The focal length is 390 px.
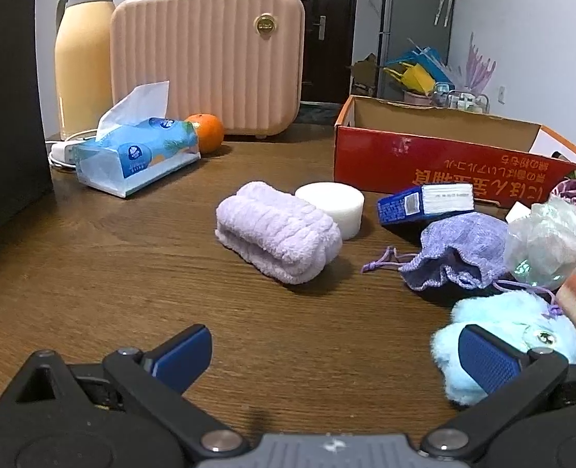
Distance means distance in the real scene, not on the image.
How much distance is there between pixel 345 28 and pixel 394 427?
15.880ft

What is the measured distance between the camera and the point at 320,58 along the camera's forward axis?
4.435 meters

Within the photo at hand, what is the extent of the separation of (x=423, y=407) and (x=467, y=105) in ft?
6.462

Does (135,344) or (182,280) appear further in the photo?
(182,280)

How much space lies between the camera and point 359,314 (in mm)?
243

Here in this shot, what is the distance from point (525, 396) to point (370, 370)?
14.1cm

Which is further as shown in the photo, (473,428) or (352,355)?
(352,355)

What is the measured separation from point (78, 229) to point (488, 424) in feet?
1.217

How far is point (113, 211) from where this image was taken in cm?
37.1

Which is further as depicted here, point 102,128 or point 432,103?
point 432,103

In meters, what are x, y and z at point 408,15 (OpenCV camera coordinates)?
(0.885, -1.702, 2.554)

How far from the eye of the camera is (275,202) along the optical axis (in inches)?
11.00

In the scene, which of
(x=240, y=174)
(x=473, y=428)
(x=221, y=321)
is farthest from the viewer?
(x=240, y=174)

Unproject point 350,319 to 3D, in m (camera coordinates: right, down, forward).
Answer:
(0.039, 0.054, 0.239)

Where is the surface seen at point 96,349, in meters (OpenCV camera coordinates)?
(-0.120, 0.069, 0.211)

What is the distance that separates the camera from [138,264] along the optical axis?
0.952 ft

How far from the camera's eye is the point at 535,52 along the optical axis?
128.5 cm

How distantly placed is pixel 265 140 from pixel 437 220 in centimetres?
36.0

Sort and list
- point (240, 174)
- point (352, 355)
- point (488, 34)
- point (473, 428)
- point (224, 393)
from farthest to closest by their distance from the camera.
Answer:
point (488, 34), point (240, 174), point (352, 355), point (224, 393), point (473, 428)

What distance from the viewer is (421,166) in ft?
1.264

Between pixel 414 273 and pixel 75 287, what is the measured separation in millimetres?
250

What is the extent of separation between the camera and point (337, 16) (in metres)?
4.141

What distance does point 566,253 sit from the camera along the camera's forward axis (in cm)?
19.1
